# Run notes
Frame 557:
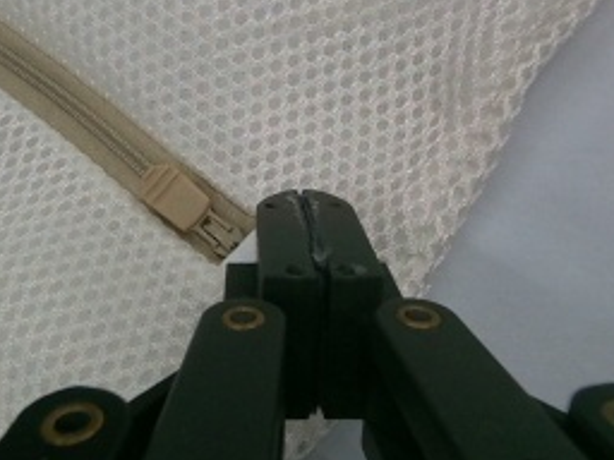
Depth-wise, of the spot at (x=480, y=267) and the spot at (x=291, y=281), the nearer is the spot at (x=291, y=281).
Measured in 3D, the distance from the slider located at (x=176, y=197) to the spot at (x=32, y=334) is 37 millimeters.
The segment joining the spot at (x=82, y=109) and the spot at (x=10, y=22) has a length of 34 millimeters.
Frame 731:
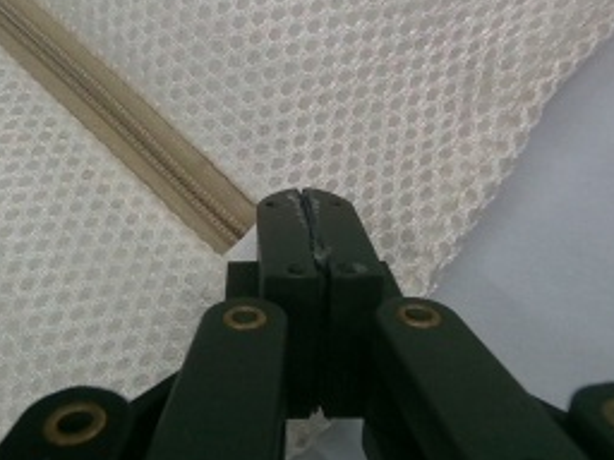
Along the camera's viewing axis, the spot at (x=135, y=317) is 90 millimeters out.
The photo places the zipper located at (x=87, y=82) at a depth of 114 millimeters.
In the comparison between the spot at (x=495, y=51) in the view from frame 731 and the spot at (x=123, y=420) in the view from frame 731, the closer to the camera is the spot at (x=123, y=420) in the view from frame 731.
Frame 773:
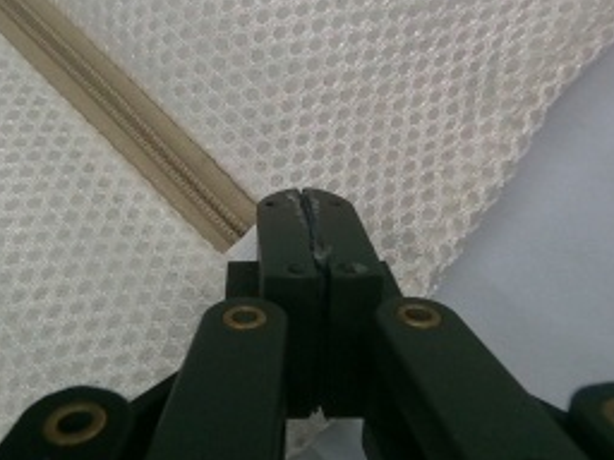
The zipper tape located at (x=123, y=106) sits 108 millimeters from the camera.
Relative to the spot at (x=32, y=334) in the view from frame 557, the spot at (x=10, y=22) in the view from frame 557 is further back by 26 millimeters.
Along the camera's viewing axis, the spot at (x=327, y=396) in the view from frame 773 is 77 millimeters out.
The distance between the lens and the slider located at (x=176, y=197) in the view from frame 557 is 99 millimeters.
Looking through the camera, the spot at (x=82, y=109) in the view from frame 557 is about 109 millimeters away.
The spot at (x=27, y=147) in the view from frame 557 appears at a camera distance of 107 millimeters.
